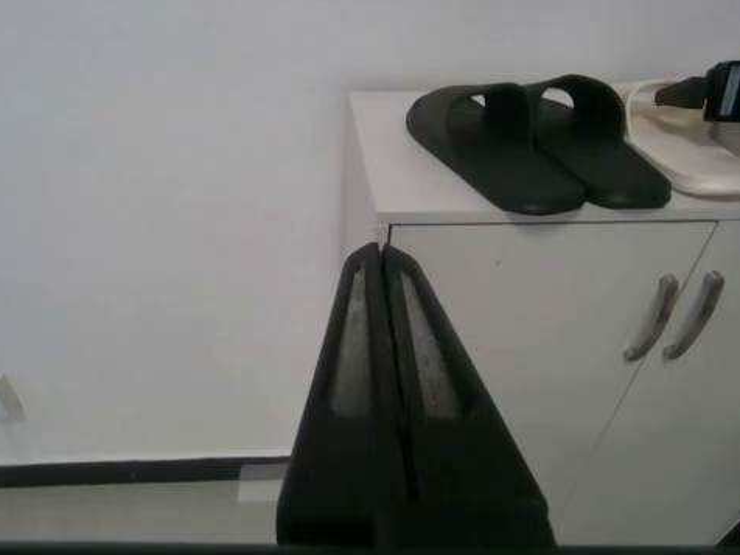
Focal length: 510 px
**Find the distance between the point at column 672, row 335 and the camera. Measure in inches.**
About 14.9 in

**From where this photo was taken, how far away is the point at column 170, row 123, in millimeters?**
About 468 mm

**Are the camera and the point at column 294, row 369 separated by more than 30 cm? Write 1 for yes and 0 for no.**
1

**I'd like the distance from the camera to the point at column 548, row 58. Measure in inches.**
About 19.3 in

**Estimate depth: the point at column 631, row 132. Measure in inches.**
About 14.6 in

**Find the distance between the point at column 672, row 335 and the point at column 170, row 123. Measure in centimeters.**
About 45.8 cm

